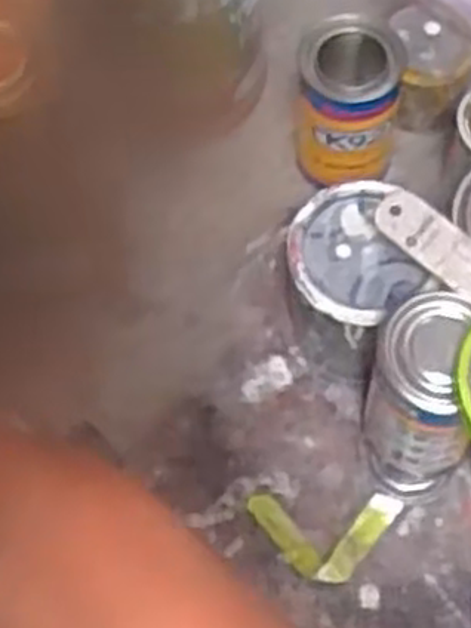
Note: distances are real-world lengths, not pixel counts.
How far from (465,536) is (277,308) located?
0.204 m

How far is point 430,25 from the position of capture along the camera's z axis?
0.780 m

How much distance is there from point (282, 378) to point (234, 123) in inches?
8.38

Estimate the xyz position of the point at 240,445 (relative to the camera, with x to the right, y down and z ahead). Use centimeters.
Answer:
(0.4, 8.8, 72.5)

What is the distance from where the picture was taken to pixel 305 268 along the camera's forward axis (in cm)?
65.8

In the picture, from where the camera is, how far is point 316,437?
2.386 feet

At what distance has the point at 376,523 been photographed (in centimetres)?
70.4

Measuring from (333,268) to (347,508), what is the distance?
0.541 feet

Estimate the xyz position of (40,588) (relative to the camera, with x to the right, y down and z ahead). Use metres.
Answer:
(-0.064, 0.089, 0.358)

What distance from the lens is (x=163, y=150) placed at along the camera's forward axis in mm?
761

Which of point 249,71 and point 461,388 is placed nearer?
point 461,388

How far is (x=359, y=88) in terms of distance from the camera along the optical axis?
690 mm

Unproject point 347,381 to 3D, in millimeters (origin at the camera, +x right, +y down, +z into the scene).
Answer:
(79, 46, 740)

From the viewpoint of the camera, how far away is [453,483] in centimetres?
70.8

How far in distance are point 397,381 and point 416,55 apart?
0.307 meters

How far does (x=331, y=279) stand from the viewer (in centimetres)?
65.7

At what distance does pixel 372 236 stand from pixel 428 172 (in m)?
0.188

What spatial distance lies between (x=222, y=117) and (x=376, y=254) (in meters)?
0.203

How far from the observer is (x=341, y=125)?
71.7cm

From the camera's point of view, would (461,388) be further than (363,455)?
No
